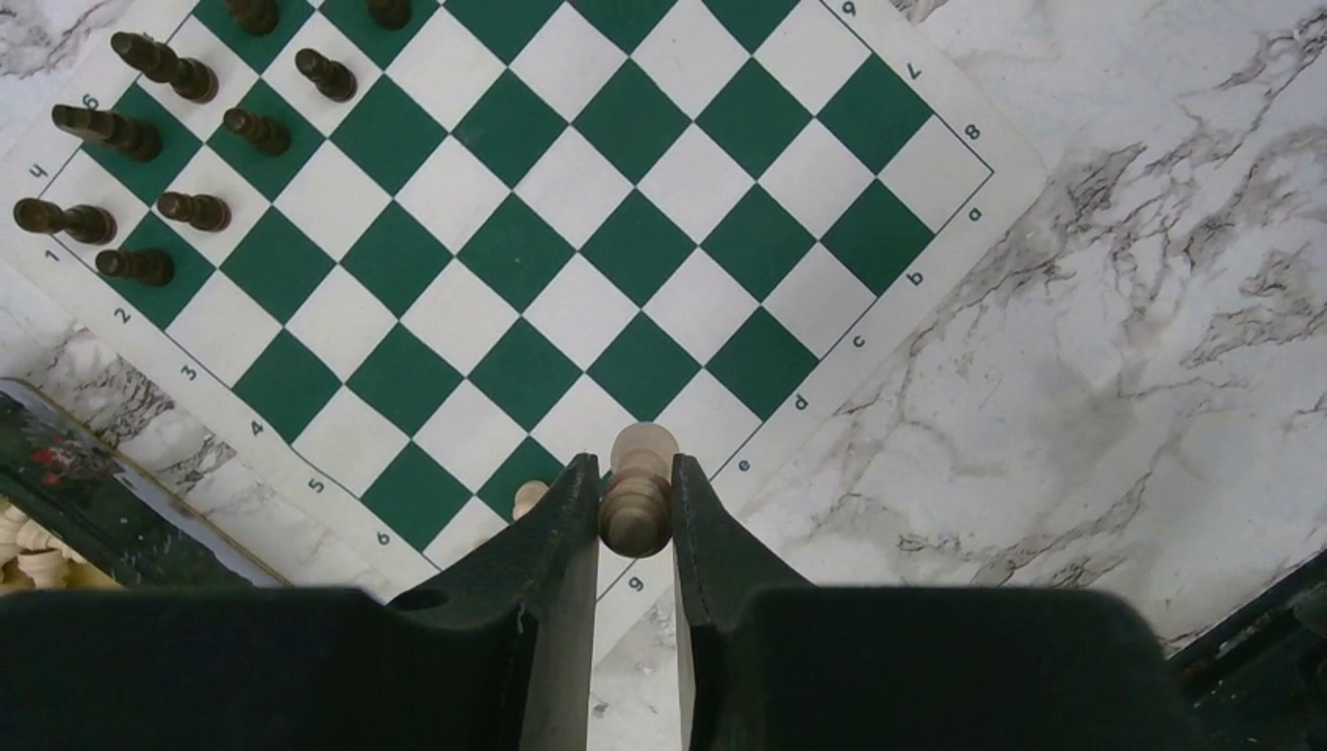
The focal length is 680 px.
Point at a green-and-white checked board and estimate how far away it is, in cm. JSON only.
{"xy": [632, 210], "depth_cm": 29.1}
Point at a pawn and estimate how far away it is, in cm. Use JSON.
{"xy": [324, 71], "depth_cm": 26.5}
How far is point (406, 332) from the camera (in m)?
0.294
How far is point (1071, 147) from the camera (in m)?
0.294
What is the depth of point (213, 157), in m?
0.285
